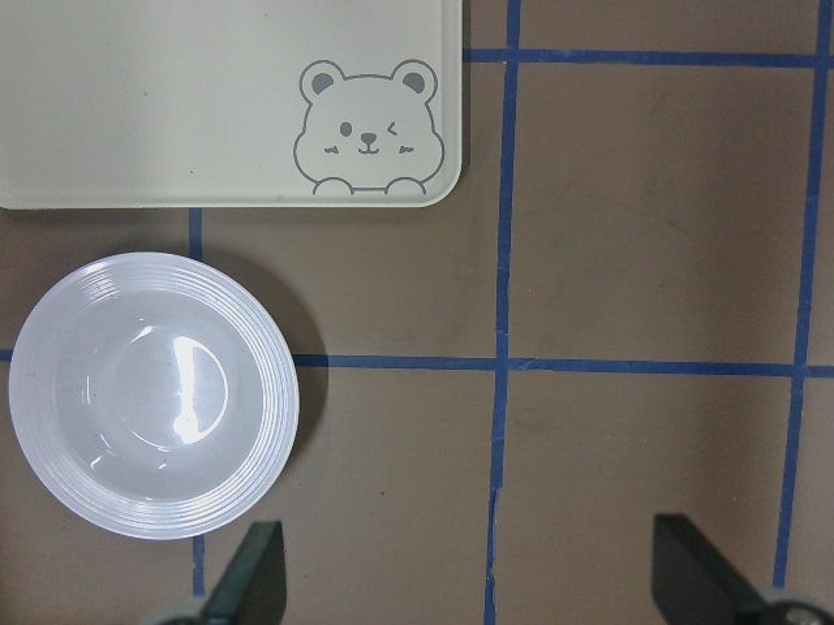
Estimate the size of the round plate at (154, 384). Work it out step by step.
Actual span ≈ 22.2 cm
Edge pixels: (9, 395), (297, 395)
Apparent span = 297 − 9 = 288 px
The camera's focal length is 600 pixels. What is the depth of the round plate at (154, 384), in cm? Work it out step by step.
Depth = focal length × actual span ÷ apparent span = 600 × 22.2 ÷ 288 = 46.2 cm
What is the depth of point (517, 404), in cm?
48.9
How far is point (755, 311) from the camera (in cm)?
47.8
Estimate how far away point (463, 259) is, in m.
0.477
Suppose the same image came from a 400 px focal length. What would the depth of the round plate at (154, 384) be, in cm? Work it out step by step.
Depth = focal length × actual span ÷ apparent span = 400 × 22.2 ÷ 288 = 30.8 cm
